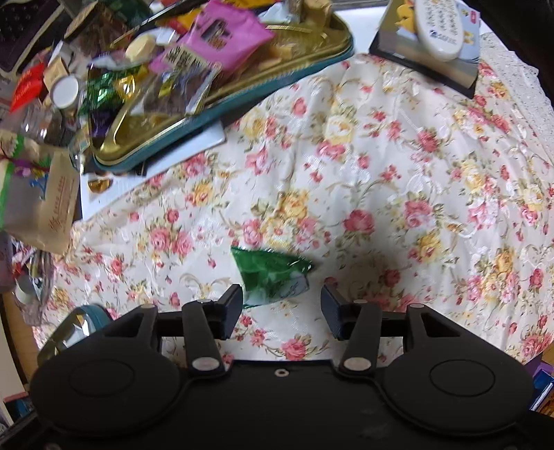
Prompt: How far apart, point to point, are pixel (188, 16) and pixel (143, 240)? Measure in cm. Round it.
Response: 24 centimetres

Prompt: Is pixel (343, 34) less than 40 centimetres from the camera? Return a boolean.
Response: True

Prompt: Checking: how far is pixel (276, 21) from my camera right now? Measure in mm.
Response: 191 millimetres

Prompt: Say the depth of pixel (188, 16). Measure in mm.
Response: 183 millimetres

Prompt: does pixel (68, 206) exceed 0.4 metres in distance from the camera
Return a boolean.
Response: False

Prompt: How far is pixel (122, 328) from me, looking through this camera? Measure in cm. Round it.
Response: 7 centimetres

